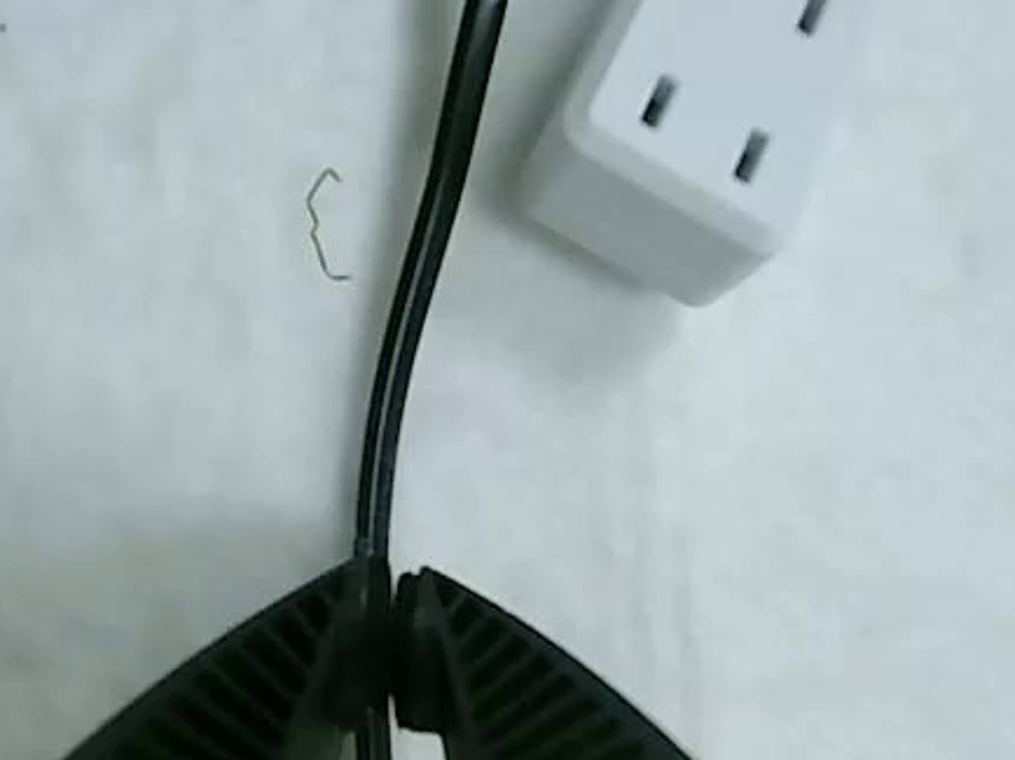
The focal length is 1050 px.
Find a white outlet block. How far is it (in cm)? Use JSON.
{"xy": [705, 94], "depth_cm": 11.4}
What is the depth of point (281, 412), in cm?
13.3
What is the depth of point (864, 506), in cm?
14.6
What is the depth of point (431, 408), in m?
0.136
